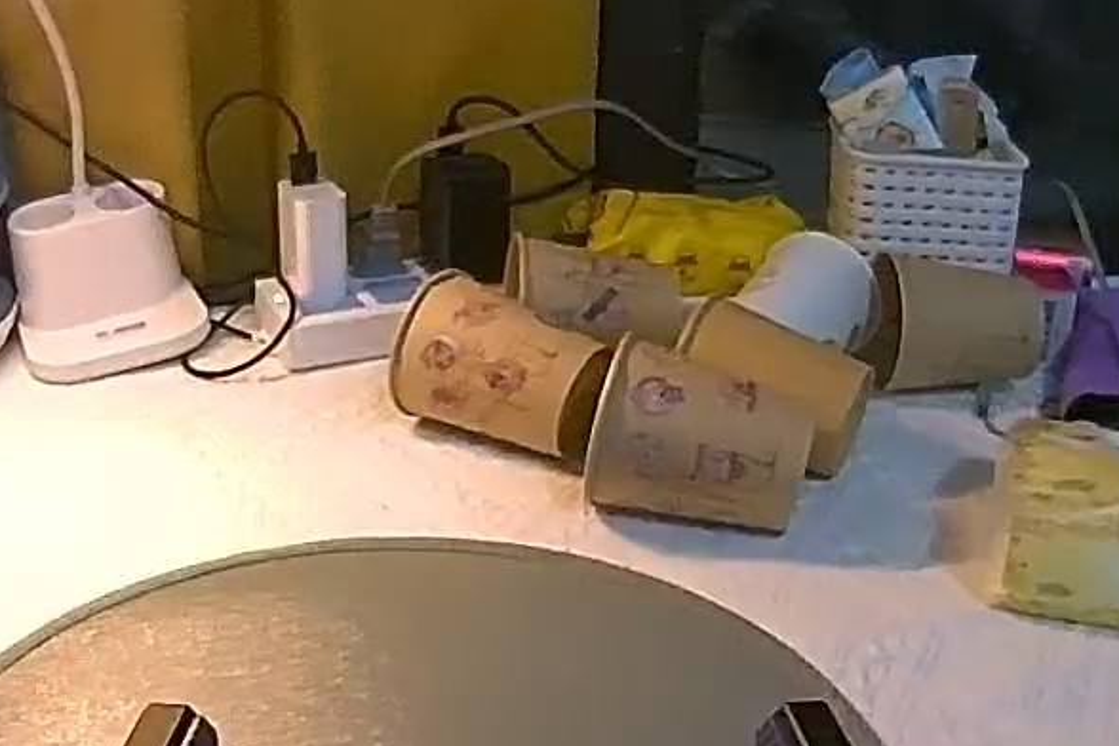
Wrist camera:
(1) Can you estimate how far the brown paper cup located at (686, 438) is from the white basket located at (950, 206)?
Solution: approximately 10 inches
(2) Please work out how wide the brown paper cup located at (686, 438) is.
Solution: approximately 2 inches
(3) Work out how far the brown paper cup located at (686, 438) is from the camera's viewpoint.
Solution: approximately 17 inches
